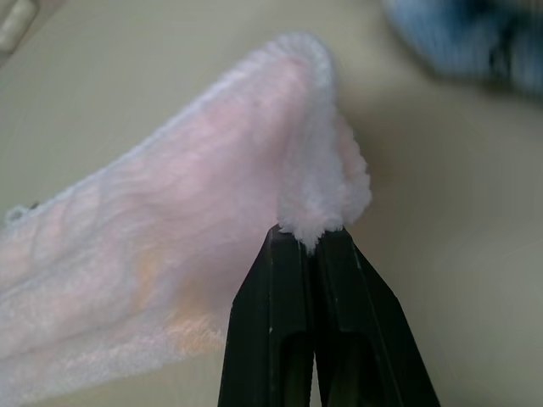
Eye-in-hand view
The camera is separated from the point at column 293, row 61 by 6 in.
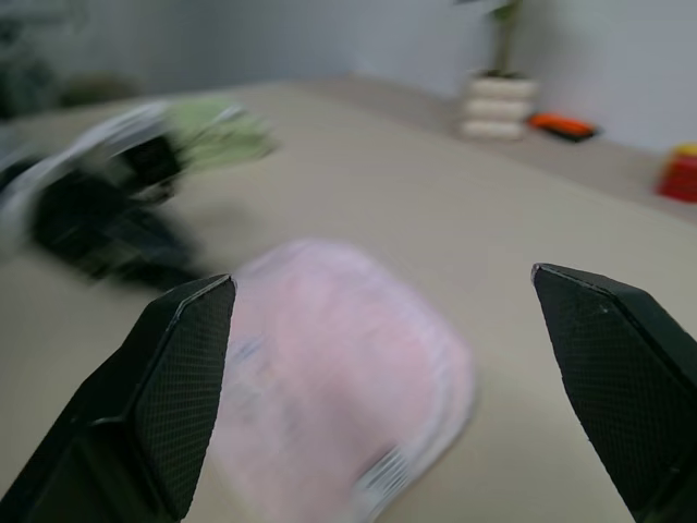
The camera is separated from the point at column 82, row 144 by 9 in.
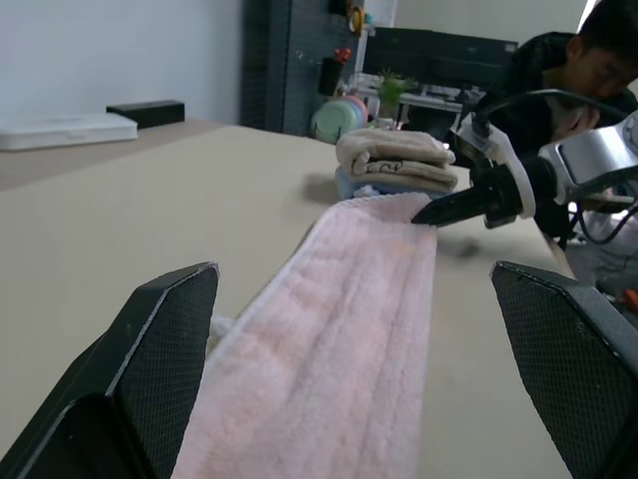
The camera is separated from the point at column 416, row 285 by 12 in.
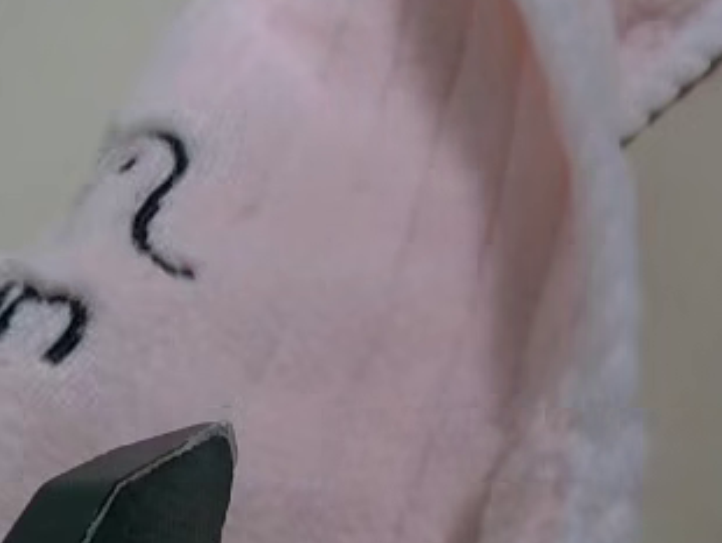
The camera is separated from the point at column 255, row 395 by 5 in.
